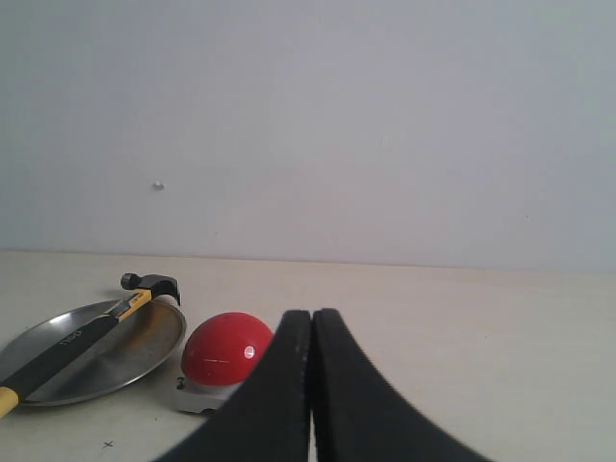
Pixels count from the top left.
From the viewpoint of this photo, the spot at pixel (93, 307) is 61.6 centimetres away.
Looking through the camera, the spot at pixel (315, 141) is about 66.9 centimetres away.
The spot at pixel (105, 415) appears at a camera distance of 43.9 centimetres.
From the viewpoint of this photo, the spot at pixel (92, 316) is 60.1 centimetres away.
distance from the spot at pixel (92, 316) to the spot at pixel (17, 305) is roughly 15.1 centimetres
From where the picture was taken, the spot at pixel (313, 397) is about 10.3 centimetres away.
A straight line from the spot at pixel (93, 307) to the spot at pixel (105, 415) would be 20.9 centimetres long.
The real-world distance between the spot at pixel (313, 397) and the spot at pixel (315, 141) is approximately 58.3 centimetres.
